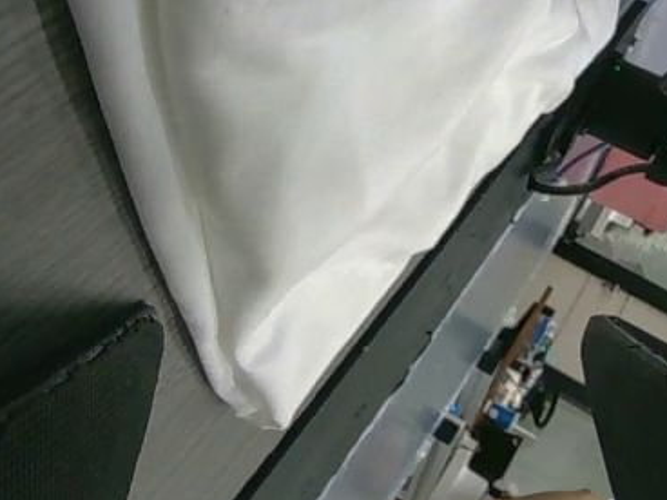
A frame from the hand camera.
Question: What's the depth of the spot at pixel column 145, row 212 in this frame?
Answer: It's roughly 128 millimetres from the lens.

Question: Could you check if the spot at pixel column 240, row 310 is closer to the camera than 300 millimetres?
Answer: Yep

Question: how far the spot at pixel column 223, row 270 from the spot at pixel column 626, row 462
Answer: My estimate is 84 millimetres.

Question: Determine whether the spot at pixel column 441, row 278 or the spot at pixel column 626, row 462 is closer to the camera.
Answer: The nearer one is the spot at pixel column 626, row 462.

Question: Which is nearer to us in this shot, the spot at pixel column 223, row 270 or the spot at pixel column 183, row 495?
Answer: Pretty sure it's the spot at pixel column 223, row 270.

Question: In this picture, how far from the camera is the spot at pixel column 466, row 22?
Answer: The spot at pixel column 466, row 22 sits about 162 millimetres away.

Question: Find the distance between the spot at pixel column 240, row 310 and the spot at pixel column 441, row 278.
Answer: It's about 270 millimetres.

